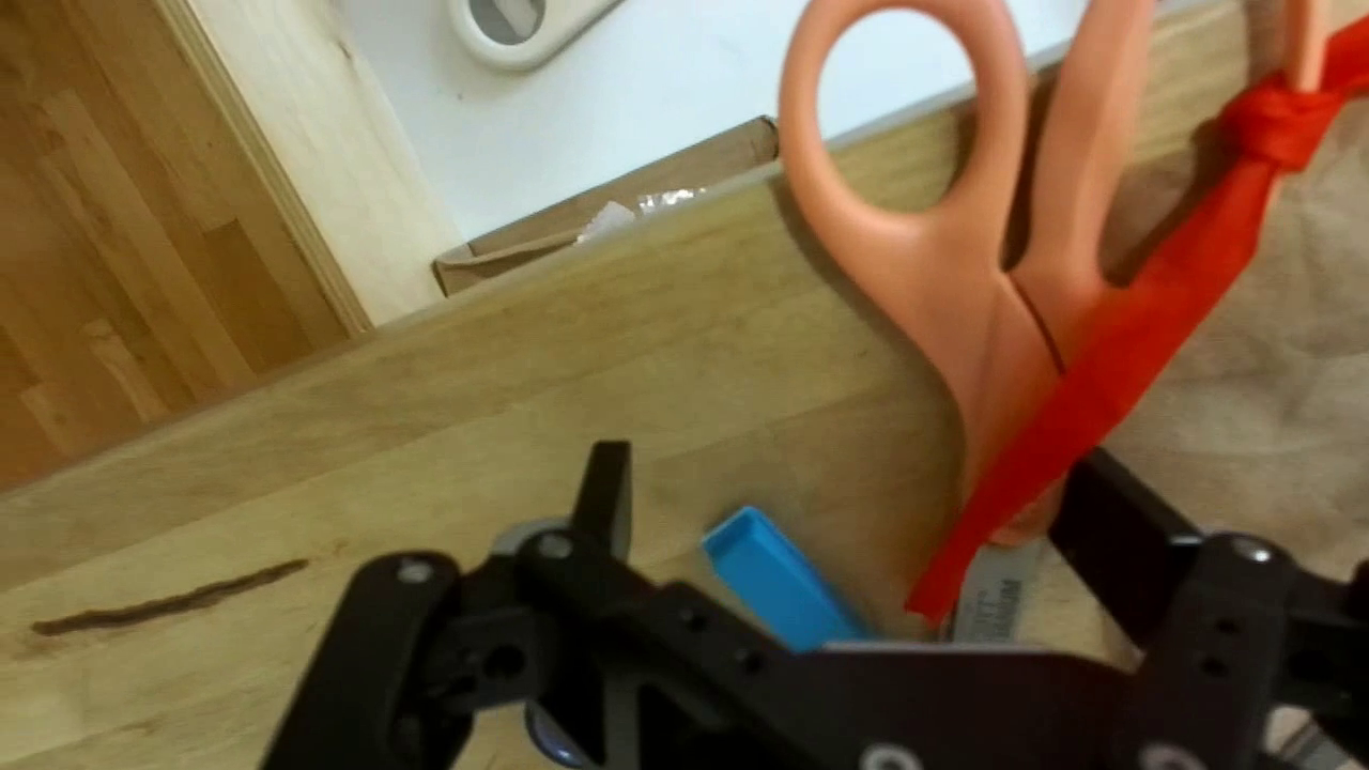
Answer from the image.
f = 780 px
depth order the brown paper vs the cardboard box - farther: the cardboard box
